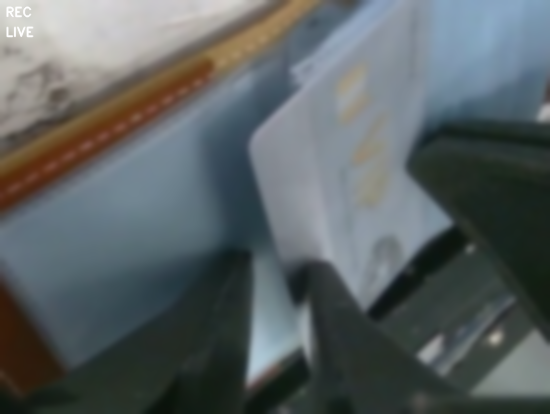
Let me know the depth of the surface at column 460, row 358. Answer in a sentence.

I'd estimate 0.294 meters.

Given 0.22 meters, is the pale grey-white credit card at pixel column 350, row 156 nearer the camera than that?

Yes.

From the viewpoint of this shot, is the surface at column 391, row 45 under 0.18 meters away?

Yes.

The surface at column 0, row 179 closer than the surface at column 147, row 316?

Yes.

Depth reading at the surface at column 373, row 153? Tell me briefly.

Estimated at 0.151 meters.

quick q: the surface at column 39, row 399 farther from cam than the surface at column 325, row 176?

No.

